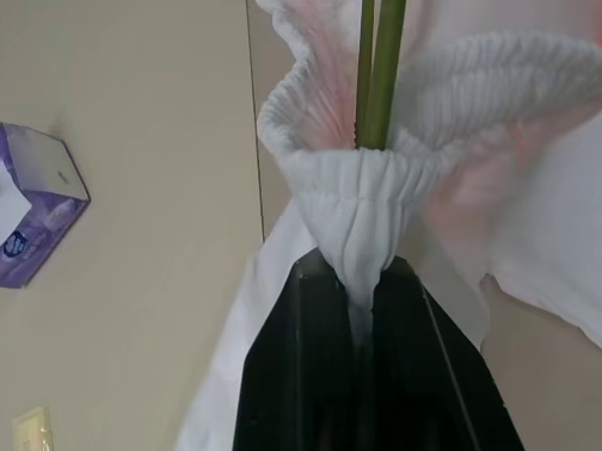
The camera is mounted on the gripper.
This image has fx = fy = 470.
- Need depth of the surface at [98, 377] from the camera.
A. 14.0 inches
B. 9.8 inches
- A
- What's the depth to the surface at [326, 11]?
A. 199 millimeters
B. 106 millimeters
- B
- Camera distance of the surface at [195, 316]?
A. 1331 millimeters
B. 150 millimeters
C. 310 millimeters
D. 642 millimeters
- C
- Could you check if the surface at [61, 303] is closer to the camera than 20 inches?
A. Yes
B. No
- A
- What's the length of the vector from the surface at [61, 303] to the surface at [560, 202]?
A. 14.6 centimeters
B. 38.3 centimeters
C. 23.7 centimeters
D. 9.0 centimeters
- B
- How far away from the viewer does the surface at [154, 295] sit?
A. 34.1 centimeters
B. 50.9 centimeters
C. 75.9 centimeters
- A
